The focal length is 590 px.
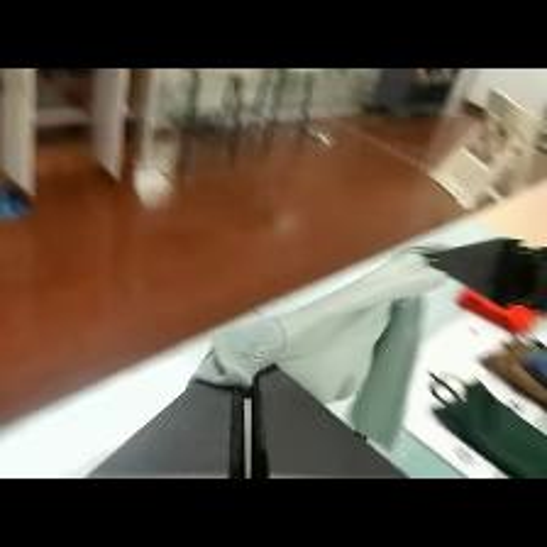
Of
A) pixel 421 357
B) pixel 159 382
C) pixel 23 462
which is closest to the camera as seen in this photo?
pixel 23 462

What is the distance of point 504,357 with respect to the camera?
130.9 centimetres

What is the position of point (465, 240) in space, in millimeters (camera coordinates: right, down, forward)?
(672, -135, 1873)

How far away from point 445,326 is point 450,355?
0.11 metres

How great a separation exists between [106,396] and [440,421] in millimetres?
624

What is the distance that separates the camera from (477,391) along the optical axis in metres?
1.19

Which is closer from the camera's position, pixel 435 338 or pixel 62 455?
pixel 62 455

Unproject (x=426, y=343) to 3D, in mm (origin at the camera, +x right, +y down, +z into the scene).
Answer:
(384, 135, 1317)

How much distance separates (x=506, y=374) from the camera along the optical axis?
1272mm

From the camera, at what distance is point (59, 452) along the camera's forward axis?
84.6 centimetres

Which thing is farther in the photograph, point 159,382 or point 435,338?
point 435,338

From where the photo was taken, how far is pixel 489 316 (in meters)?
1.47

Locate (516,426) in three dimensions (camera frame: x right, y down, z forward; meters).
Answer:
(0.504, 0.276, 1.129)

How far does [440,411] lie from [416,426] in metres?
0.08

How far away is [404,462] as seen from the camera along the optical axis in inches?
39.49

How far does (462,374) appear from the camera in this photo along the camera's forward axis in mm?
1251

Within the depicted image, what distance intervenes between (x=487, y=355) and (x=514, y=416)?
8.22 inches

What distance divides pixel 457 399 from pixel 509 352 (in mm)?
245

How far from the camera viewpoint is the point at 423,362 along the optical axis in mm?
1254

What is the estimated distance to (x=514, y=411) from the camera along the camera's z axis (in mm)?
1170

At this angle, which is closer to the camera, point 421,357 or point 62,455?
point 62,455

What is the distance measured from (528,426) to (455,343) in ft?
0.85

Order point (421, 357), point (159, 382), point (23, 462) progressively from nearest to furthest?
point (23, 462), point (159, 382), point (421, 357)
